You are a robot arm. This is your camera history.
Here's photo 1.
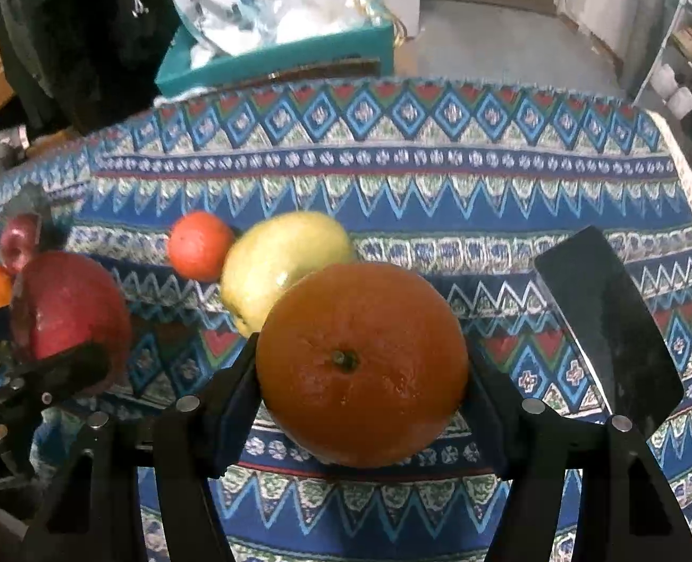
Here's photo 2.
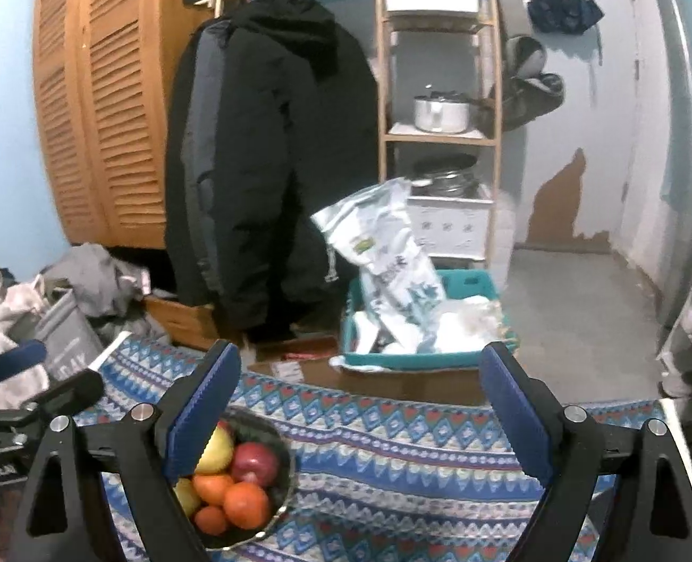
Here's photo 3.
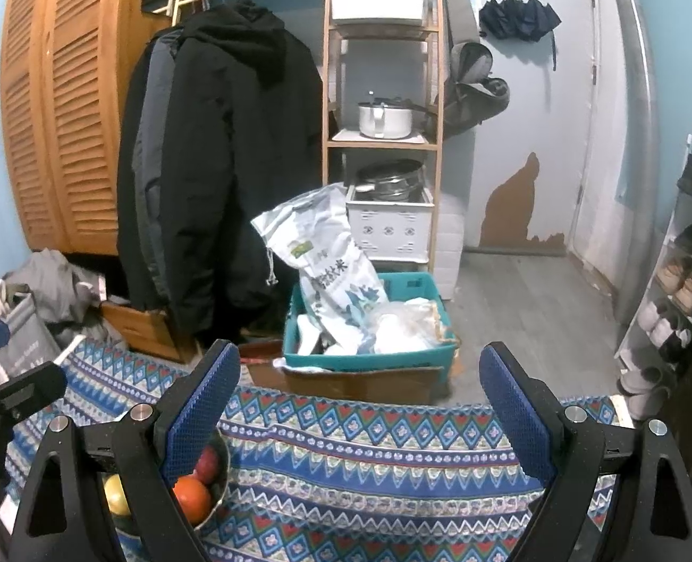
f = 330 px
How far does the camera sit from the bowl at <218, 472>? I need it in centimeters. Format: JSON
{"result_cm": 36.8}
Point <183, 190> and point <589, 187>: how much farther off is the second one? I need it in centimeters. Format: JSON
{"result_cm": 77.1}
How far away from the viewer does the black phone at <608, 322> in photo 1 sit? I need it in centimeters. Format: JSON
{"result_cm": 16.5}
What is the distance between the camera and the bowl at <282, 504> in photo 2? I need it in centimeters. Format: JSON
{"result_cm": 33.0}
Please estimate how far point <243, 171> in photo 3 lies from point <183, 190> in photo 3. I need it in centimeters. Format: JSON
{"result_cm": 13.3}
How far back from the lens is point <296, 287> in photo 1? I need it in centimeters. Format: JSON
{"result_cm": 9.7}
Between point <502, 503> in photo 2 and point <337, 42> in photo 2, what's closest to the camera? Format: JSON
{"result": "point <502, 503> in photo 2"}
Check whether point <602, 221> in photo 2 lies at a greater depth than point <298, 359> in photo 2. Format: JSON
{"result": true}
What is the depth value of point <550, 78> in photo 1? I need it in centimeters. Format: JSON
{"result_cm": 76.8}
